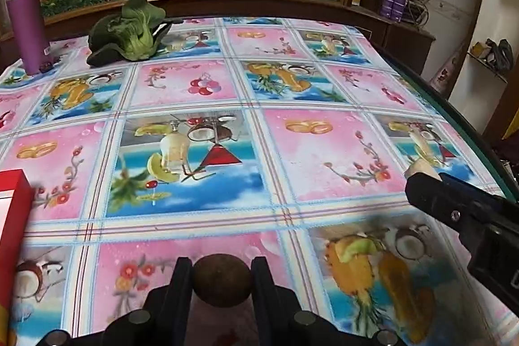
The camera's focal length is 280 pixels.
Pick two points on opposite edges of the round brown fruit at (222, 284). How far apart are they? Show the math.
True span ≈ 2.2 cm
Endpoints: (222, 253), (222, 308)
Span in the image = 308 - 253 = 55 px
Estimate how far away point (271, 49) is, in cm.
41.1
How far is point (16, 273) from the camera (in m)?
0.151
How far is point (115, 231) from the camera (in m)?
0.179
